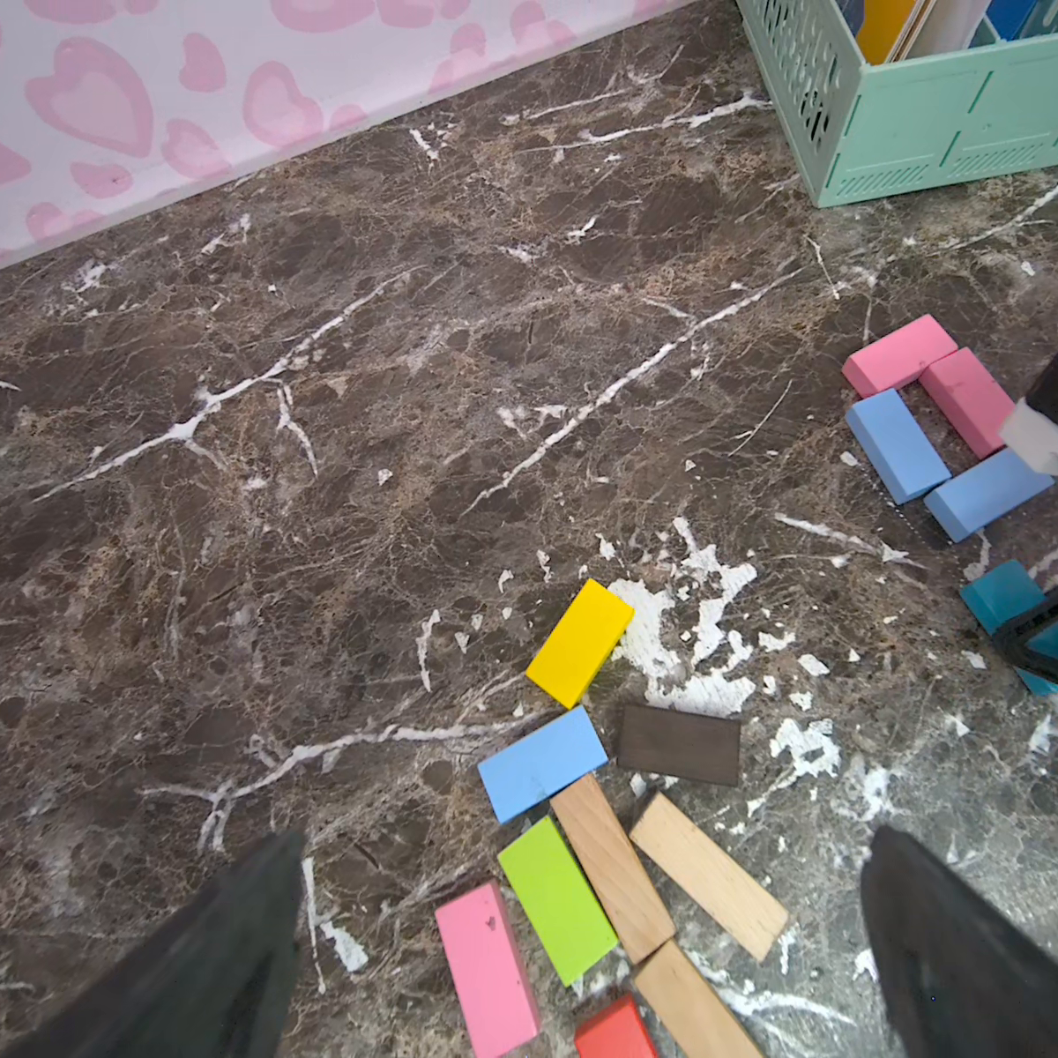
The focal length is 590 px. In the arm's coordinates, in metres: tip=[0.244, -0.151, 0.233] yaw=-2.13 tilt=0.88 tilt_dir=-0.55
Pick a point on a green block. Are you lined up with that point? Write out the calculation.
Green block: at (574, 931)
Spot straight below the gripper: (588, 823)
Offset right in the image ≈ -0.007 m
Offset up in the image ≈ -0.041 m
Image right, in the arm's axes = (cos(yaw), sin(yaw)) = (cos(-2.13), sin(-2.13)) = (-0.531, -0.848)
Image up, in the arm's axes = (-sin(yaw), cos(yaw)) = (0.848, -0.531)
Move = offset right × image right + offset up × image up = -0.007 × (-0.531, -0.848) + (-0.041) × (0.848, -0.531) = (-0.031, 0.028) m
Goal = tip + move = (0.244, -0.151) + (-0.031, 0.028) = (0.213, -0.123) m
Length of the move = √((-0.031)² + 0.028²) = 0.042 m
Lined up (within 0.02 m)? 0.042 ≥ 0.02, so no
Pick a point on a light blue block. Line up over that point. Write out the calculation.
Light blue block: at (556, 755)
Spot straight below the gripper: (588, 823)
Offset right in the image ≈ -0.016 m
Offset up in the image ≈ 0.029 m
Image right, in the arm's axes = (cos(yaw), sin(yaw)) = (cos(-2.13), sin(-2.13)) = (-0.531, -0.848)
Image up, in the arm's axes = (-sin(yaw), cos(yaw)) = (0.848, -0.531)
Move = offset right × image right + offset up × image up = -0.016 × (-0.531, -0.848) + 0.029 × (0.848, -0.531) = (0.033, -0.002) m
Goal = tip + move = (0.244, -0.151) + (0.033, -0.002) = (0.277, -0.153) m
Length of the move = √(0.033² + (-0.002)²) = 0.033 m
Already lined up (within 0.02 m)? 0.033 ≥ 0.02, so no
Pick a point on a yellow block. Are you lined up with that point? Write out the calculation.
Yellow block: at (592, 626)
Spot straight below the gripper: (588, 823)
Offset right in the image ≈ 0.003 m
Offset up in the image ≈ 0.090 m
Image right, in the arm's axes = (cos(yaw), sin(yaw)) = (cos(-2.13), sin(-2.13)) = (-0.531, -0.848)
Image up, in the arm's axes = (-sin(yaw), cos(yaw)) = (0.848, -0.531)
Move = offset right × image right + offset up × image up = 0.003 × (-0.531, -0.848) + 0.090 × (0.848, -0.531) = (0.075, -0.050) m
Goal = tip + move = (0.244, -0.151) + (0.075, -0.050) = (0.319, -0.201) m
Length of the move = √(0.075² + (-0.050)²) = 0.090 m
Lined up (within 0.02 m)? 0.090 ≥ 0.02, so no
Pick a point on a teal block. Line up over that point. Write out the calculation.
Teal block: at (1002, 592)
Spot straight below the gripper: (588, 823)
Offset right in the image ≈ 0.220 m
Offset up in the image ≈ 0.102 m
Image right, in the arm's axes = (cos(yaw), sin(yaw)) = (cos(-2.13), sin(-2.13)) = (-0.531, -0.848)
Image up, in the arm's axes = (-sin(yaw), cos(yaw)) = (0.848, -0.531)
Move = offset right × image right + offset up × image up = 0.220 × (-0.531, -0.848) + 0.102 × (0.848, -0.531) = (-0.030, -0.241) m
Goal = tip + move = (0.244, -0.151) + (-0.030, -0.241) = (0.214, -0.392) m
Length of the move = √((-0.030)² + (-0.241)²) = 0.243 m
Already lined up (within 0.02 m)? 0.243 ≥ 0.02, so no
